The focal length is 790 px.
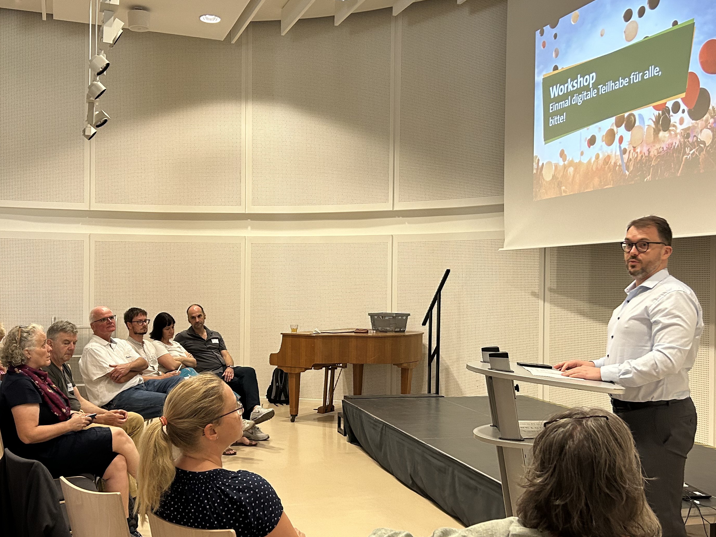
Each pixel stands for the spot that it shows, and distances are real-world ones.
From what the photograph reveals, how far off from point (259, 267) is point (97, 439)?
5.13 m

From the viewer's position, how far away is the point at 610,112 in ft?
19.0

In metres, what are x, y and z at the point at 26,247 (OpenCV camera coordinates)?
(-3.43, -0.22, 8.22)

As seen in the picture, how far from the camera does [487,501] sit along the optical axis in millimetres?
3994

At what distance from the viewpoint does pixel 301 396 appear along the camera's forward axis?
879 centimetres

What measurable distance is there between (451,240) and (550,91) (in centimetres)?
200

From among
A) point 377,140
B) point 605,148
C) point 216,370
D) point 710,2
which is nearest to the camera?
point 710,2

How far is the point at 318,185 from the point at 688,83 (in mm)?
4418

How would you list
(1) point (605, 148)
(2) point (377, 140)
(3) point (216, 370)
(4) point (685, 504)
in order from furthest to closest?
(2) point (377, 140), (3) point (216, 370), (1) point (605, 148), (4) point (685, 504)

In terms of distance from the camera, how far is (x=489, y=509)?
157 inches

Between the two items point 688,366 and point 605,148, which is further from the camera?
point 605,148

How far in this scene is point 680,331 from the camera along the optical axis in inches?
109

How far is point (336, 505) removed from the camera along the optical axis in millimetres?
4665

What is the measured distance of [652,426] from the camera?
2.83 metres

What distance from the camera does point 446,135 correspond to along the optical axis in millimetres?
8000

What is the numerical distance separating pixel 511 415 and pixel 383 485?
273 cm

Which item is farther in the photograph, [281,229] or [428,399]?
[281,229]

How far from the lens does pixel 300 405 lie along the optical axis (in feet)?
28.0

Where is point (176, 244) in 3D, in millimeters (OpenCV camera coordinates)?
(-1974, -259, 8639)

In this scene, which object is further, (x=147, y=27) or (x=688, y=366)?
(x=147, y=27)

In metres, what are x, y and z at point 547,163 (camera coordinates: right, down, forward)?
(1.55, -0.86, 6.51)

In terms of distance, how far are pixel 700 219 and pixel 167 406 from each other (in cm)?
394

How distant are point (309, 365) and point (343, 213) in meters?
2.09
